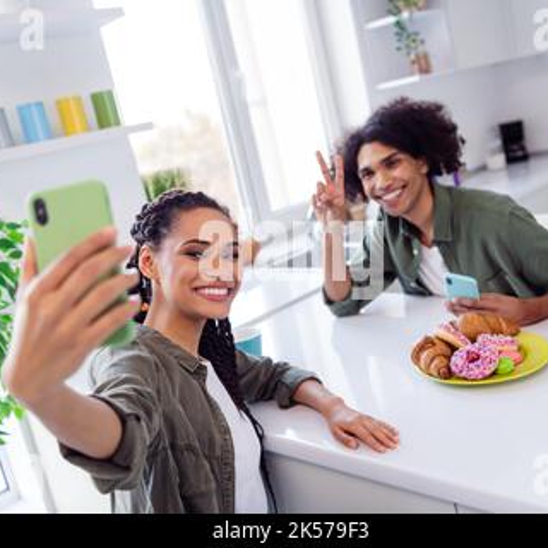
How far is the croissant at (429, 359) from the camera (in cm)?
120.2
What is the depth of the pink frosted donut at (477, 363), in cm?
115.3
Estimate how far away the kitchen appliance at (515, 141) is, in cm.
365.6
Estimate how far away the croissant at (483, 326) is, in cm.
125.2
